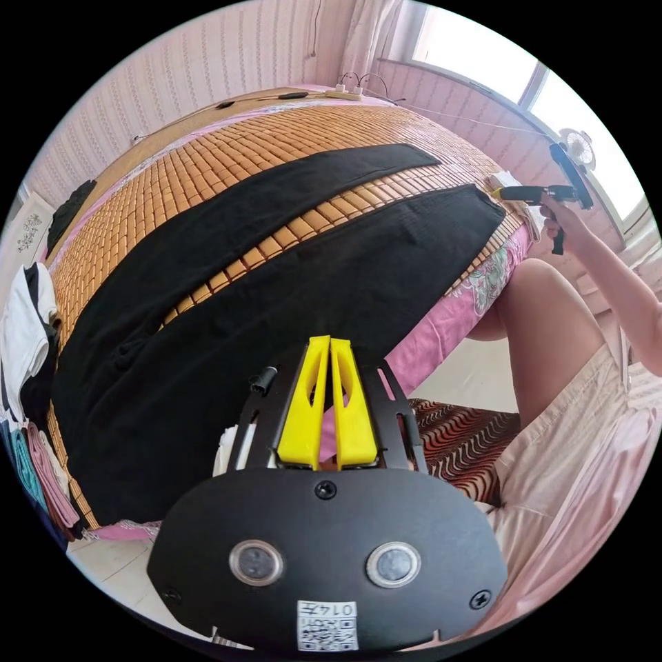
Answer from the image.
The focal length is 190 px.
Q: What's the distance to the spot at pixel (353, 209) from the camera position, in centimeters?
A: 24.6 centimeters
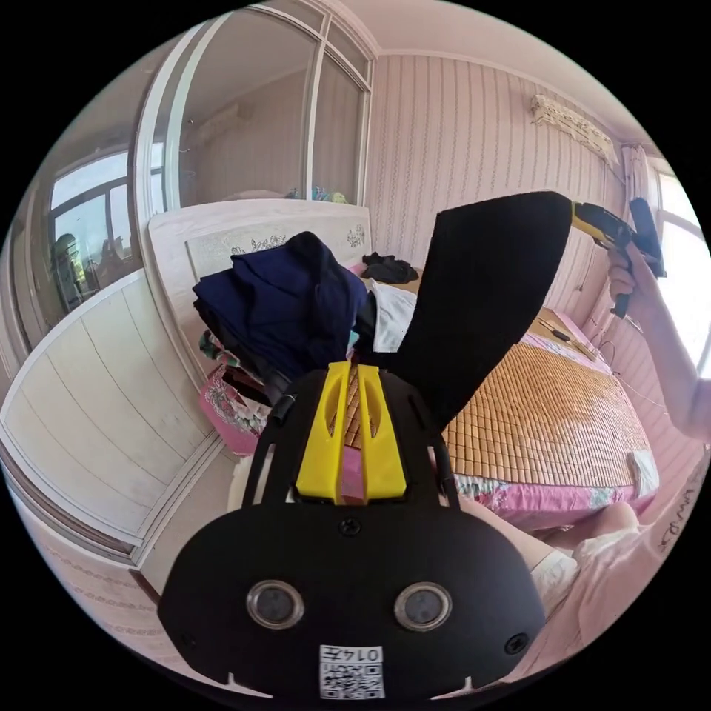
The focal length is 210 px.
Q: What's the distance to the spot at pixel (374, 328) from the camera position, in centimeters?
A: 64.6 centimeters
